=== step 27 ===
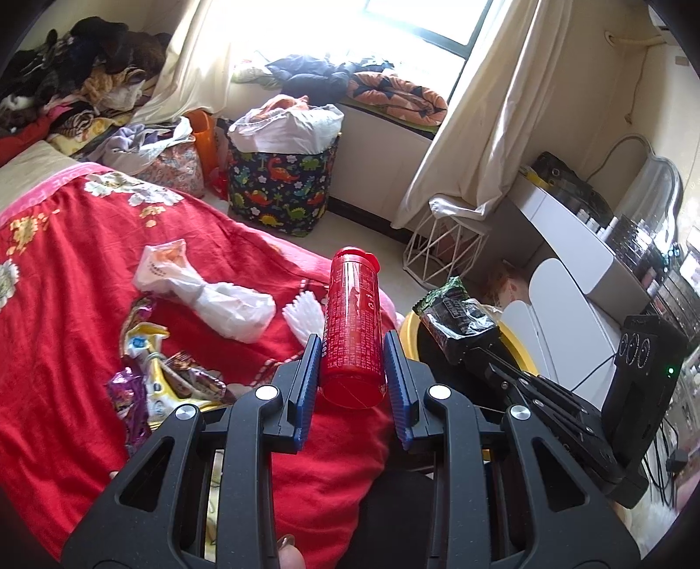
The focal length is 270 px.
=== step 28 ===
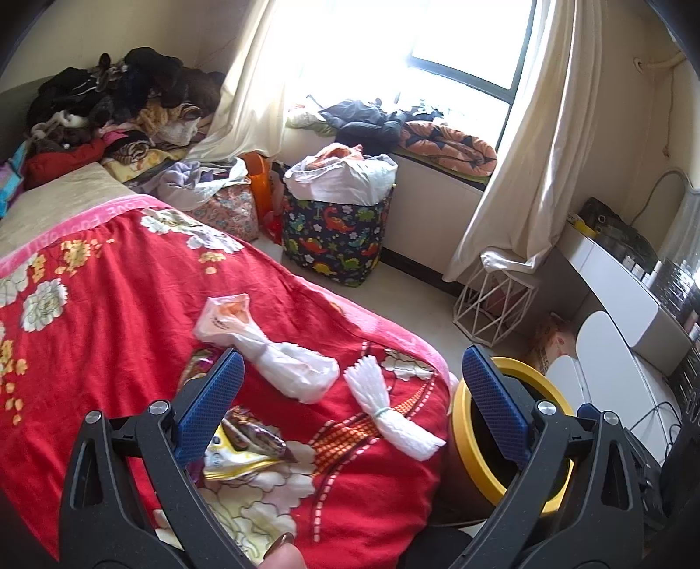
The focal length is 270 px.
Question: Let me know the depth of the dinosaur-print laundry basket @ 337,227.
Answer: That's 1160 millimetres.

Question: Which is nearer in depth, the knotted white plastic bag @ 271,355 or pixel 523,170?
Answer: Going with the knotted white plastic bag @ 271,355.

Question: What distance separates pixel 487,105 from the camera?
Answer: I'd estimate 1530 millimetres.

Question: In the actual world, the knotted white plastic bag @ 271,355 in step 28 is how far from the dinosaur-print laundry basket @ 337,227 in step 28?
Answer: About 949 millimetres.

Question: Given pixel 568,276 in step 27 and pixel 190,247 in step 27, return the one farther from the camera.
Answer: Farther: pixel 568,276 in step 27

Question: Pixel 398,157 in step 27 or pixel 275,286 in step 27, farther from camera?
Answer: It would be pixel 398,157 in step 27.

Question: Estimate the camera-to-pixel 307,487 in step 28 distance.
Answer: 179 millimetres, roughly.

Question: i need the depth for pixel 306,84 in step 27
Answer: Approximately 1129 millimetres.

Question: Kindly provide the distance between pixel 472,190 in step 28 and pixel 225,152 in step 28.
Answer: Estimated: 1396 millimetres.

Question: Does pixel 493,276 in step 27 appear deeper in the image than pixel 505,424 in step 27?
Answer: yes

